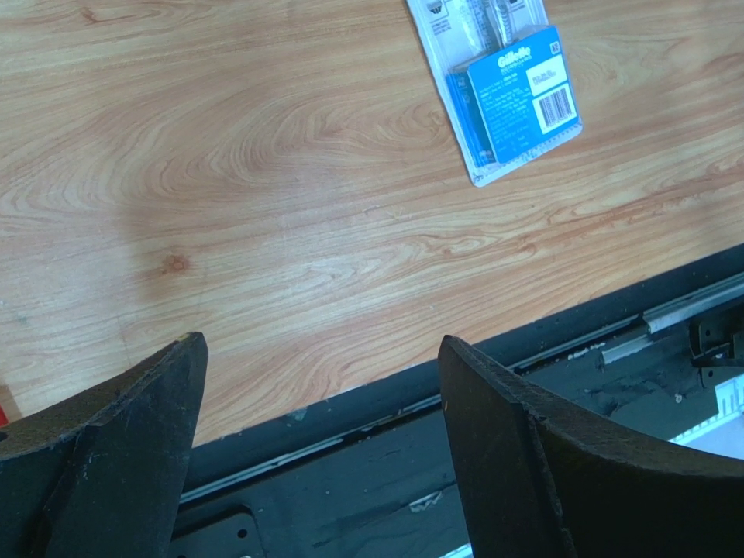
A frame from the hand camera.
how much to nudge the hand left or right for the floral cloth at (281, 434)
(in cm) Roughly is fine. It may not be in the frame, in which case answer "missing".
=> missing
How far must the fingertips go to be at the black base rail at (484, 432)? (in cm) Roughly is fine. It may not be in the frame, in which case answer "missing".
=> 6 cm
